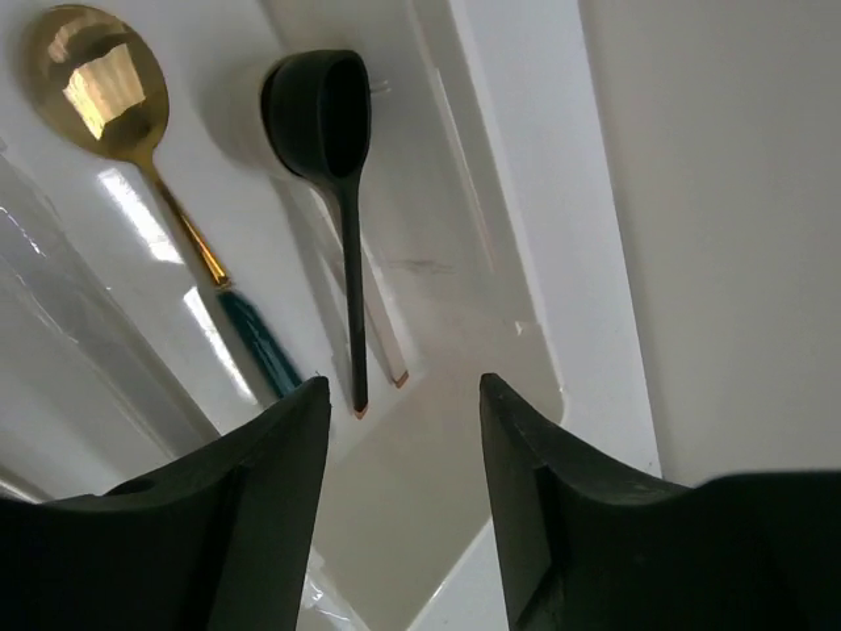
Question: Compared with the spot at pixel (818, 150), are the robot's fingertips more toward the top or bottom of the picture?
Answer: bottom

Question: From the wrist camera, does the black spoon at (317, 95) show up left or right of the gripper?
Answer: left

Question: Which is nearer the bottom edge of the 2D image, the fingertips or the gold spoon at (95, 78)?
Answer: the fingertips

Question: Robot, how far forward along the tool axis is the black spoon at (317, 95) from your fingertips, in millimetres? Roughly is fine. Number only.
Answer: 87

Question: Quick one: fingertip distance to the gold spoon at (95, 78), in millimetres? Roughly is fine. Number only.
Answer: 144

